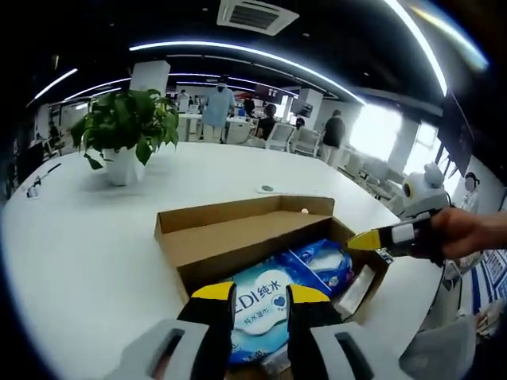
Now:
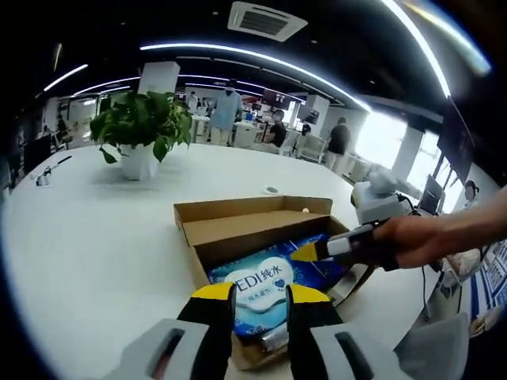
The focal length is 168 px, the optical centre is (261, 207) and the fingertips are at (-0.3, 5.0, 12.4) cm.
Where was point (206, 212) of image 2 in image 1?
[194, 219]
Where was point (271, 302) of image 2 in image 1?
[270, 324]
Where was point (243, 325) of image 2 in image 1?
[239, 352]
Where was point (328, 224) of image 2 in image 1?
[330, 227]
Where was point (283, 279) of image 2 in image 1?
[283, 296]
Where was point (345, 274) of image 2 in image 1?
[352, 285]
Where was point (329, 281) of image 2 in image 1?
[333, 294]
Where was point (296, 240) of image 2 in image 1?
[296, 248]
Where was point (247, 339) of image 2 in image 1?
[245, 366]
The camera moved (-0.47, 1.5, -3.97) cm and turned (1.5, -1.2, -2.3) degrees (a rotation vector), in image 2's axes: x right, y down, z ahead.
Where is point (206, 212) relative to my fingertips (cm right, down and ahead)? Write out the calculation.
Same point in image 1: (194, 219)
Lens distortion: small
Corrected for the turn = (194, 219) rotated by (-1.5, 1.2, 2.3) degrees = (197, 221)
Disparity in x = 197 - 206 = -9 px, too small to triangulate
Depth by eye ≈ 34.3 cm
Right of the camera ≈ -11.7 cm
Down from the camera ≈ 1.2 cm
Offset = (right, down, depth) - fingertips = (-11.7, 1.2, 34.3) - (-0.3, 5.0, 12.4) = (-11.4, -3.8, 21.9) cm
Is that point where the fingertips would close? no
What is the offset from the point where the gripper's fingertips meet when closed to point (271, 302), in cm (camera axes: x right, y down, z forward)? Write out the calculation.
Same point in image 1: (270, 324)
Lens distortion: too large to triangulate
Depth by eye ≈ 20.0 cm
Right of the camera ≈ 1.3 cm
Down from the camera ≈ 12.8 cm
Offset = (right, down, depth) - fingertips = (1.3, 12.8, 20.0) - (-0.3, 5.0, 12.4) = (1.6, 7.8, 7.6) cm
Is that point where the fingertips would close? no
